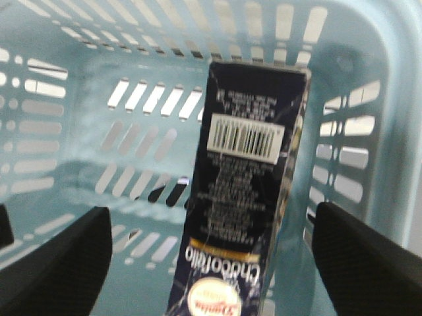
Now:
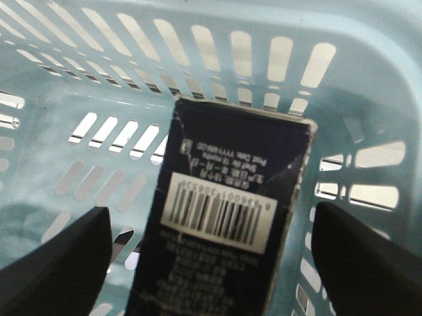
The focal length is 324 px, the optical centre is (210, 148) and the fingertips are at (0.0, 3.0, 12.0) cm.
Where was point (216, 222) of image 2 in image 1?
[244, 144]
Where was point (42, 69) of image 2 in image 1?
[80, 43]
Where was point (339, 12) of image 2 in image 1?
out of view
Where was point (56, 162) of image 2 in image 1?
[99, 124]
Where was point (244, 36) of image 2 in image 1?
[256, 5]
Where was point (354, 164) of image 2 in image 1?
[348, 103]
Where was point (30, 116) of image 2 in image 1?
[73, 85]
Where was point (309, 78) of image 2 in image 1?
[310, 35]
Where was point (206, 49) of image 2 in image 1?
[224, 16]
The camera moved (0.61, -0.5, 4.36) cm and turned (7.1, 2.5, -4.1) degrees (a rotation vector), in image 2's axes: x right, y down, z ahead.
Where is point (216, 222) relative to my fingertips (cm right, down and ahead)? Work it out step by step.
Match in image 1: (244, 144)
Lens distortion: small
With the camera's turn undone = (244, 144) rotated by (-7.1, -2.5, 4.1) degrees = (229, 186)
Shift in y = 186 - 222 = -36 px
Pixels from centre = 186 - 148 = 38 px
Depth = (focal length × move down - pixels from centre × move ahead) / shift = (324 × (-0.5) - 38 × 4.36) / (-36) = (-162 - 165.68) / (-36) = -327.68 / (-36) = 9.1 cm
Right of the camera = (x - centre x) × depth / focal length = (216 - 210) × 9.1 / 324 = 0.2 cm
Down from the camera = (y - centre y) × depth / focal length = (222 - 148) × 9.1 / 324 = 2.1 cm
From the fingertips = (right, down, depth) - fingertips = (0.2, 2.1, 9.1) - (0.0, 3.0, 12.0) = (0.2, -0.9, -2.9) cm
Is that point where the fingertips would close? no
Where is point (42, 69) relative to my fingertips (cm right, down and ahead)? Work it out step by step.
Match in image 1: (80, 43)
Lens distortion: small
With the camera's turn undone = (80, 43) rotated by (-7.1, -2.5, 4.1) degrees = (74, 75)
Shift in x = 74 - 42 = 32 px
Pixels from centre = 74 - 210 = -136 px
Depth = (focal length × move right - pixels from centre × move ahead) / shift = (324 × 0.61 - (-136) × 4.36) / 32 = (197.64 - (-592.96)) / 32 = 790.6 / 32 = 24.7 cm
Right of the camera = (x - centre x) × depth / focal length = (42 - 210) × 24.7 / 324 = -12.8 cm
Down from the camera = (y - centre y) × depth / focal length = (69 - 148) × 24.7 / 324 = -6.0 cm
From the fingertips = (right, down, depth) - fingertips = (-12.8, -6.0, 24.7) - (0.0, 3.0, 12.0) = (-12.8, -9.0, 12.7) cm
Is that point where the fingertips would close? no
